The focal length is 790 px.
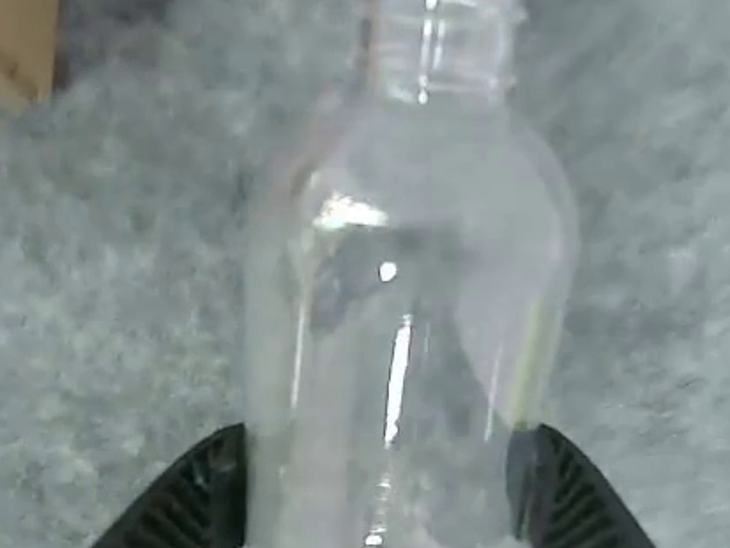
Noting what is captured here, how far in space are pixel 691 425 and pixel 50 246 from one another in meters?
0.150

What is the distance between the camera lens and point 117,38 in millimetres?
163

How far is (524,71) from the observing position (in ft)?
0.588

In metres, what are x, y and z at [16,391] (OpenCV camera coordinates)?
(-0.068, 0.023, 0.160)

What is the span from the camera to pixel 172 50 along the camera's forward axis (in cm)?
16.5

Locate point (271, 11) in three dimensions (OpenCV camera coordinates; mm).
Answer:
(-19, -53, 168)

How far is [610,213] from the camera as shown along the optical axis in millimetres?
184

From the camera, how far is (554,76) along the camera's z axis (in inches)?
7.11

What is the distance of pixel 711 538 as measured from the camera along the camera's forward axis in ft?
0.629

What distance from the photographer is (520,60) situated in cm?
17.9

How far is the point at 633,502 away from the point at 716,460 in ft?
0.080

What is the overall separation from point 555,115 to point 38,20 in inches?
4.16

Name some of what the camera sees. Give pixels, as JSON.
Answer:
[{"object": "uncapped bottle", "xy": [405, 253]}]

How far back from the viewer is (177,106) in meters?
0.165

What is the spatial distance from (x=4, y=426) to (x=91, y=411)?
16mm
